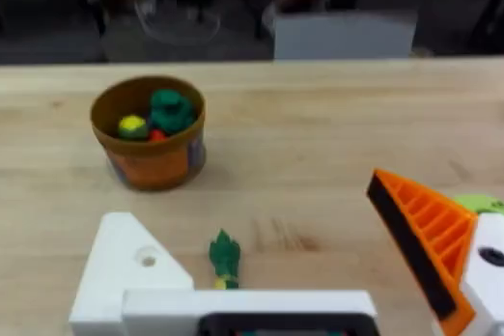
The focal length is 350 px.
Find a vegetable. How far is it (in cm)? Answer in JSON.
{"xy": [226, 257], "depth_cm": 37.9}
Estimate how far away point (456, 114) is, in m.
0.560
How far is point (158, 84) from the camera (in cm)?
47.9
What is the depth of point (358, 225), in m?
0.424
